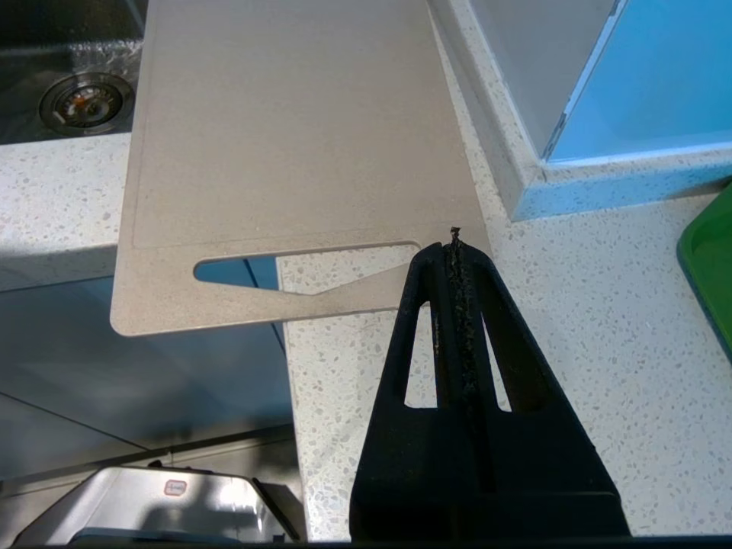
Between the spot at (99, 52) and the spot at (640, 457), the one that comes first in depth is the spot at (640, 457).
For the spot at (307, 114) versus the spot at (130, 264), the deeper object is the spot at (307, 114).
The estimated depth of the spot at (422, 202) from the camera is 331 millimetres.
